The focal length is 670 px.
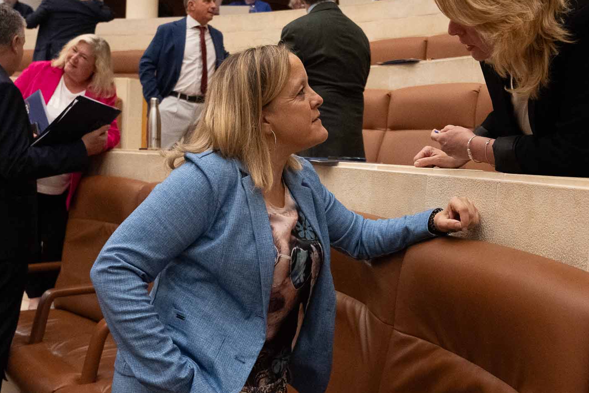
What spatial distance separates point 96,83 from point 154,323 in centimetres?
210

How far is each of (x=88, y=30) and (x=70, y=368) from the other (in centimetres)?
330

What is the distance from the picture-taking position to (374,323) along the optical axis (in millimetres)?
1415

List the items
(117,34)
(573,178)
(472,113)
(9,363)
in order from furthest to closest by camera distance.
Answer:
(117,34), (472,113), (9,363), (573,178)

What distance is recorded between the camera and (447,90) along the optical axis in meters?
3.24

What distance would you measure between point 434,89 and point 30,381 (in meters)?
2.23

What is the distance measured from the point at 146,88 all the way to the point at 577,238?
291 centimetres

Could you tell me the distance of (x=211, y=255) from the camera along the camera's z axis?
122cm

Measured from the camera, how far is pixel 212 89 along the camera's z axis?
135 centimetres

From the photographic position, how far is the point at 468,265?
1.11 meters

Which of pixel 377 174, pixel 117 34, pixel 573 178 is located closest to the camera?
pixel 573 178

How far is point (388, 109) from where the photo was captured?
3658 millimetres

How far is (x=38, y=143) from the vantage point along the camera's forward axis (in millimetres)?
2427

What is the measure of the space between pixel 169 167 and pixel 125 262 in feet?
0.79

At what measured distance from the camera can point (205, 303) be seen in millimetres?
1233

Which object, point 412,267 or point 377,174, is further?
point 377,174

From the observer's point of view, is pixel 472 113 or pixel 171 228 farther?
pixel 472 113

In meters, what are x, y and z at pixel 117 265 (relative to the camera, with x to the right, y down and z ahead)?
(-0.30, 0.12, 1.16)

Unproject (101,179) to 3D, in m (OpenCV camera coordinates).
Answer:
(-0.77, -0.07, 2.72)

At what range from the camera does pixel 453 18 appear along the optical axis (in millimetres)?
1287

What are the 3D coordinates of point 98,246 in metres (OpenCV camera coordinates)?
(-0.77, 0.20, 2.67)

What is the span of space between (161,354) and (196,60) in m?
2.71

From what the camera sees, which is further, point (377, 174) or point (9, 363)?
point (9, 363)
